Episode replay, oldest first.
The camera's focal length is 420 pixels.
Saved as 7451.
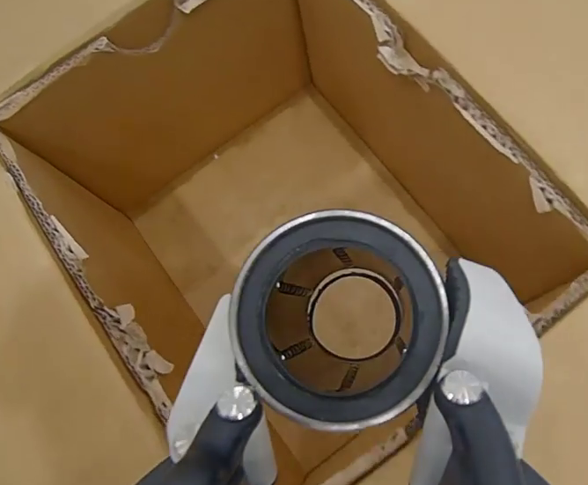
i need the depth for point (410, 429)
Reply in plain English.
It's 0.187 m away.
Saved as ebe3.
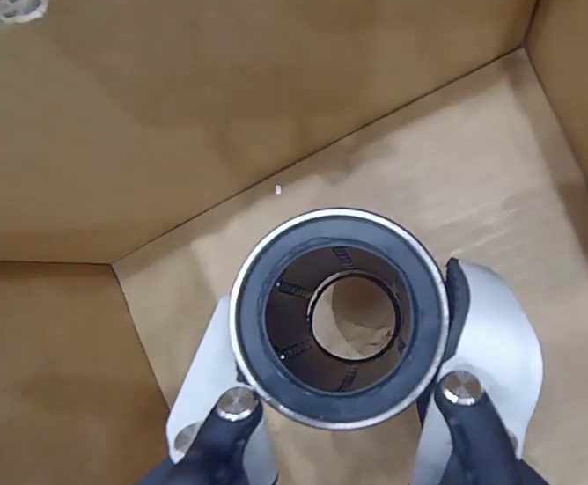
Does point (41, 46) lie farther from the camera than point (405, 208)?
No
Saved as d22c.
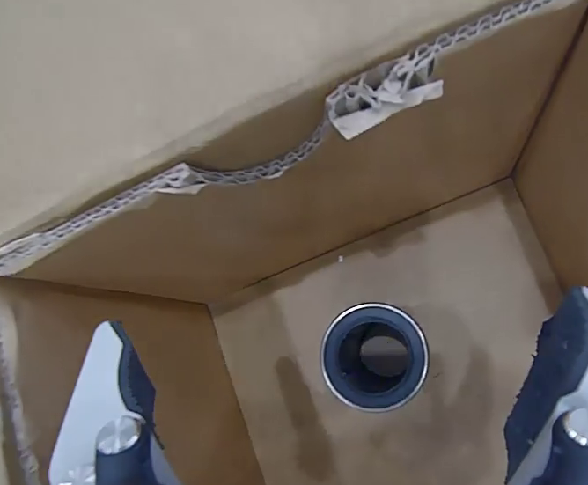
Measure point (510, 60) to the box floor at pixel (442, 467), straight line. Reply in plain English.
About 0.216 m.
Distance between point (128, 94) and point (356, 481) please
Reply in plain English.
I get 0.233 m.
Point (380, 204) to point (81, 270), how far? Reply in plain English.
I'd say 0.142 m.
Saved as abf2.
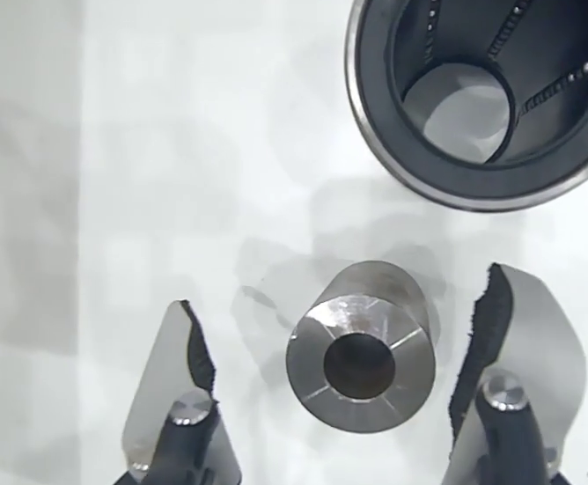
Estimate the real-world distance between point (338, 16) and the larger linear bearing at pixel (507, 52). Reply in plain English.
About 0.056 m apart.
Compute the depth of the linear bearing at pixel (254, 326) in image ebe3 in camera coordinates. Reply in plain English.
Close to 0.096 m.
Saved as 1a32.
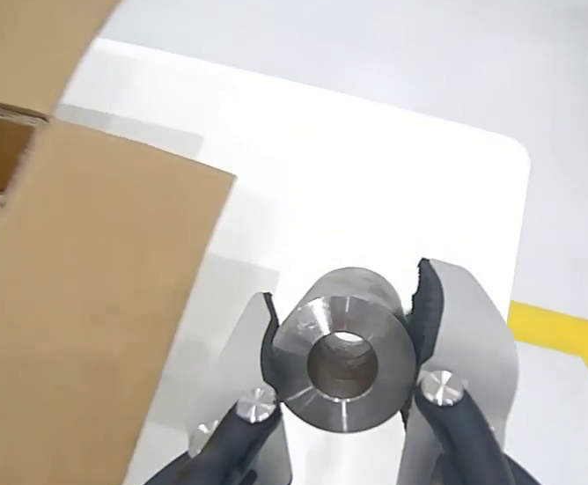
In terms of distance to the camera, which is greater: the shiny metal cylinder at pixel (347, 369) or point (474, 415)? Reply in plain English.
The more distant is the shiny metal cylinder at pixel (347, 369).
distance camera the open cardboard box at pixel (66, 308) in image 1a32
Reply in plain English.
0.243 m from the camera.
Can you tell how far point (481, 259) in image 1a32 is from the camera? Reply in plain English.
0.389 m from the camera.
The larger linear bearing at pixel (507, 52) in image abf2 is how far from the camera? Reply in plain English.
Close to 0.102 m.
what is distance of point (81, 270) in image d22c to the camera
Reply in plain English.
It's roughly 0.181 m from the lens.
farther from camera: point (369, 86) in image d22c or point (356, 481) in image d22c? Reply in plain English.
Point (356, 481) in image d22c is the farther one.
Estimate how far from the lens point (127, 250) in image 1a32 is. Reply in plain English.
The camera is 0.253 m from point (127, 250) in image 1a32.
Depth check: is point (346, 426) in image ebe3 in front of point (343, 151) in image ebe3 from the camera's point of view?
Yes
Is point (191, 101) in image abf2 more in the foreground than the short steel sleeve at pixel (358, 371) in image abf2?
No
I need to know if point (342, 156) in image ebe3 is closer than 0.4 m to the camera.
Yes
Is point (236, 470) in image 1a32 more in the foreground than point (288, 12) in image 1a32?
Yes
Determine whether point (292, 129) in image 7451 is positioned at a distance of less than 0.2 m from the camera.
No
